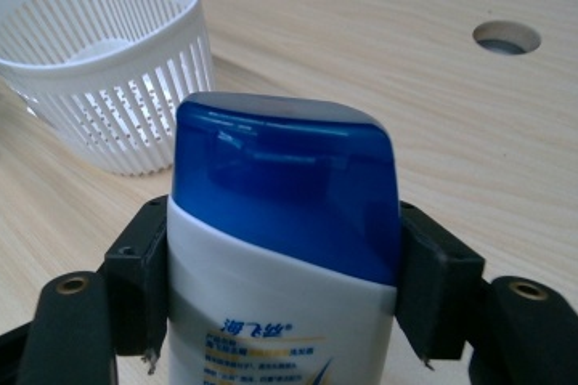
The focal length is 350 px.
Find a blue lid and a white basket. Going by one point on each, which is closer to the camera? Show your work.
Blue lid: pixel (286, 174), depth ≈ 6.6 cm
White basket: pixel (101, 60), depth ≈ 17.1 cm
Compare the depths: 6.6 < 17.1
Closer to the camera: blue lid
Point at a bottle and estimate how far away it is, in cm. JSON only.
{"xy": [283, 225], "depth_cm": 6.8}
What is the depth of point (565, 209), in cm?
20.4
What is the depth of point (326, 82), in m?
0.290
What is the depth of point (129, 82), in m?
0.187
